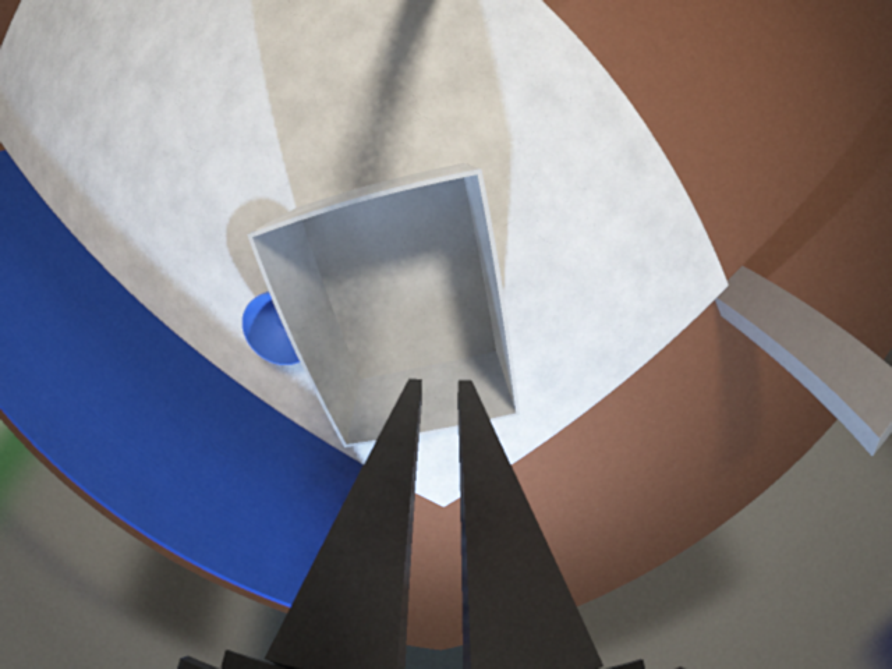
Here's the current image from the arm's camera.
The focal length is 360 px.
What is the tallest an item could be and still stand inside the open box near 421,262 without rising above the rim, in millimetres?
154
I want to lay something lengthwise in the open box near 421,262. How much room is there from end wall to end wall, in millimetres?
294
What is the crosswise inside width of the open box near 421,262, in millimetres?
233
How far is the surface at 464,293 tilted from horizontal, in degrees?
0
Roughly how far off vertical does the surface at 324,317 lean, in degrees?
0
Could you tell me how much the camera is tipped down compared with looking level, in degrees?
61
